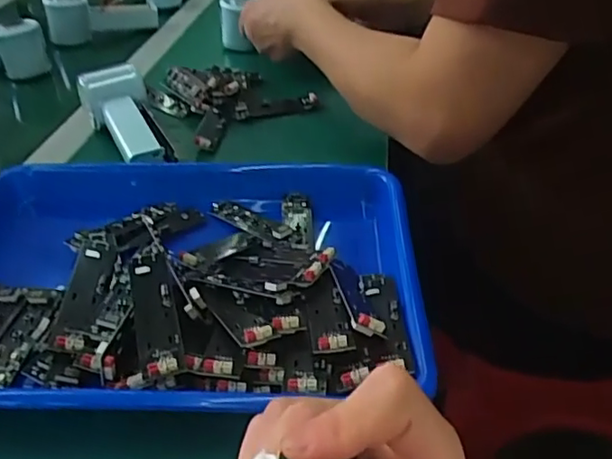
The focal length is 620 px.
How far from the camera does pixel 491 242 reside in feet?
2.50

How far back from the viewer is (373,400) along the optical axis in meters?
0.20

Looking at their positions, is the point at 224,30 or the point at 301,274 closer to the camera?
the point at 301,274

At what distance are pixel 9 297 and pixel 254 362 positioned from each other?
182mm

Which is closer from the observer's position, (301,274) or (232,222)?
(301,274)

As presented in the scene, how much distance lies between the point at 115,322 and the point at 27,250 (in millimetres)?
210

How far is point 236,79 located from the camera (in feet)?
2.23

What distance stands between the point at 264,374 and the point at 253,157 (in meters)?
0.33

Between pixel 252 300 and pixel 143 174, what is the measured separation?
0.19m

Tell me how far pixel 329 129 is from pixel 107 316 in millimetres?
356

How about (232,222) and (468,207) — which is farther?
(468,207)

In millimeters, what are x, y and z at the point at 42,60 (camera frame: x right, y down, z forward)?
(-330, -211, 774)

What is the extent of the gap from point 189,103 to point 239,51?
198mm

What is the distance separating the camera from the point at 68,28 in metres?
0.89

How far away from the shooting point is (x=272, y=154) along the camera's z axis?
63.3 cm

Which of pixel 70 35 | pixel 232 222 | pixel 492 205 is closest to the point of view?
pixel 232 222

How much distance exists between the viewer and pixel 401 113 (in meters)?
0.50

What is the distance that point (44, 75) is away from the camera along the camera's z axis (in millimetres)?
779

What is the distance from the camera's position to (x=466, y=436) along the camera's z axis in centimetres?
83.8

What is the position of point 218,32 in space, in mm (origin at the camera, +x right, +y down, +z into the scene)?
(-121, -273, 853)

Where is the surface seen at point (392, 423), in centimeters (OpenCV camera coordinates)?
(2.8, 6.2, 19.8)

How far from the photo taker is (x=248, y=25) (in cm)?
71.1

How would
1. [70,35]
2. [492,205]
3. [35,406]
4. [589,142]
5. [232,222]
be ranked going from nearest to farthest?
[35,406], [232,222], [589,142], [492,205], [70,35]
